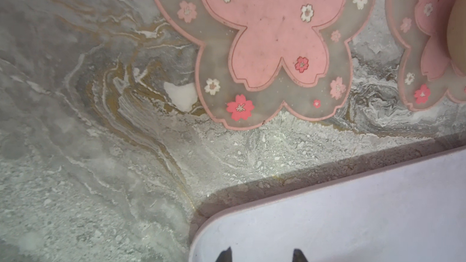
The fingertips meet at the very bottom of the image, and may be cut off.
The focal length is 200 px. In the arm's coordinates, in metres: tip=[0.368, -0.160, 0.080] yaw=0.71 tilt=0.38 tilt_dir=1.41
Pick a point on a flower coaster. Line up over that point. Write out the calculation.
Flower coaster: pixel (273, 24)
Spot straight below the gripper: (234, 194)
Gap right in the picture ≈ 0.030 m
Gap up in the picture ≈ 0.114 m
Picture right, in the arm's axes = (cos(yaw), sin(yaw)) = (cos(0.71), sin(0.71)) = (0.758, 0.652)
Picture up, in the arm's axes = (-sin(yaw), cos(yaw)) = (-0.652, 0.758)
Move = gap right × picture right + gap up × picture up = 0.030 × (0.758, 0.652) + 0.114 × (-0.652, 0.758) = (-0.052, 0.106) m
Goal = tip + move = (0.368, -0.160) + (-0.052, 0.106) = (0.316, -0.054) m
Length of the move = √((-0.052)² + 0.106²) = 0.118 m
Lined up to begin with (within 0.02 m)? 0.118 ≥ 0.02, so no
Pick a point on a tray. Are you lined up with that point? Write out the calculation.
Tray: pixel (395, 231)
Spot straight below the gripper: (234, 194)
Gap right in the picture ≈ 0.176 m
Gap up in the picture ≈ -0.065 m
Picture right, in the arm's axes = (cos(yaw), sin(yaw)) = (cos(0.71), sin(0.71)) = (0.758, 0.652)
Picture up, in the arm's axes = (-sin(yaw), cos(yaw)) = (-0.652, 0.758)
Move = gap right × picture right + gap up × picture up = 0.176 × (0.758, 0.652) + (-0.065) × (-0.652, 0.758) = (0.176, 0.065) m
Goal = tip + move = (0.368, -0.160) + (0.176, 0.065) = (0.544, -0.095) m
Length of the move = √(0.176² + 0.065²) = 0.188 m
Lined up (within 0.02 m)? 0.188 ≥ 0.02, so no
